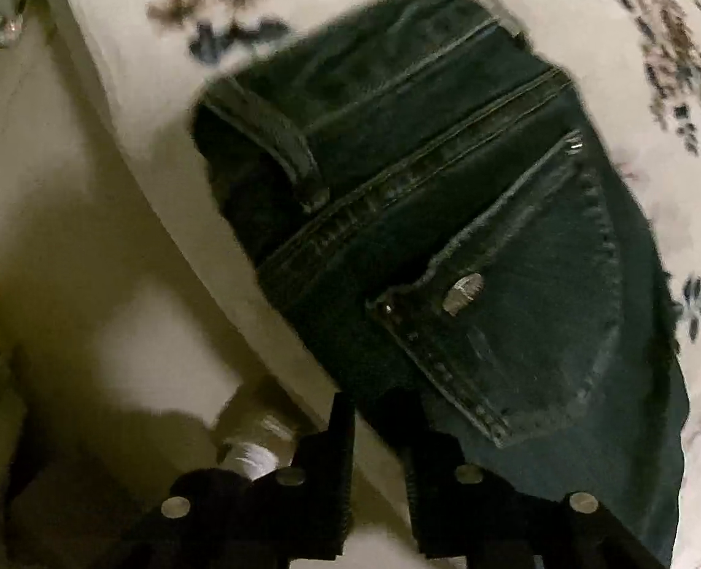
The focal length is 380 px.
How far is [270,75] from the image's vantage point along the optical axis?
0.419 feet

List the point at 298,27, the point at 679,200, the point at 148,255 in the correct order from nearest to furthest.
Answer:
1. the point at 298,27
2. the point at 679,200
3. the point at 148,255

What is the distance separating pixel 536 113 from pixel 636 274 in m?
0.133

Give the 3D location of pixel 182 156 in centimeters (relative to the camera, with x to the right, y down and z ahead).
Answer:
(-9.5, -7.3, 18.9)

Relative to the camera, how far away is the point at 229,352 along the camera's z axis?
1.850 feet

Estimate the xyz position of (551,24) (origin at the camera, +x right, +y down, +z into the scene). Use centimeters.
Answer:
(15.4, -21.3, 21.5)

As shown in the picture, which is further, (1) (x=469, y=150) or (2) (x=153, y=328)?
(2) (x=153, y=328)

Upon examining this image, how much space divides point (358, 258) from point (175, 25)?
201 mm

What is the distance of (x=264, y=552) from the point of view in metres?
0.055

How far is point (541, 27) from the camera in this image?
214 mm

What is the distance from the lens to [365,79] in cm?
13.0

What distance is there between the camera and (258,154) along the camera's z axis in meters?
0.128

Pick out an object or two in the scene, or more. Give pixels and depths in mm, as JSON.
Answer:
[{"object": "jeans", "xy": [428, 206], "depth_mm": 131}]

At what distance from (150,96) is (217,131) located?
10.2 centimetres

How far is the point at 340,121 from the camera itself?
0.420 ft

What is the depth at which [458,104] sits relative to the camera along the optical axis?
0.133 m

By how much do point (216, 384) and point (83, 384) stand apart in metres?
0.250

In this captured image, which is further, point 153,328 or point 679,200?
point 153,328
